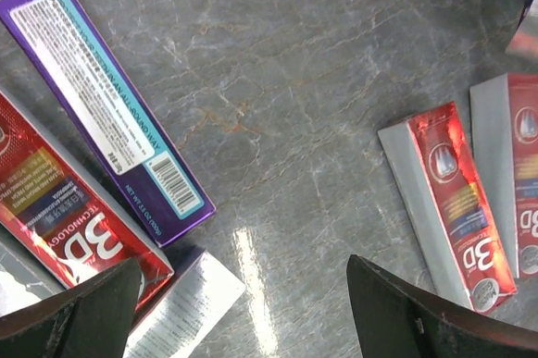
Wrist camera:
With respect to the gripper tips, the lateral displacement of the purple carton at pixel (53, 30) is 12.2 centimetres left.
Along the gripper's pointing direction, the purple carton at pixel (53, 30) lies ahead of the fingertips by 16.0 centimetres.
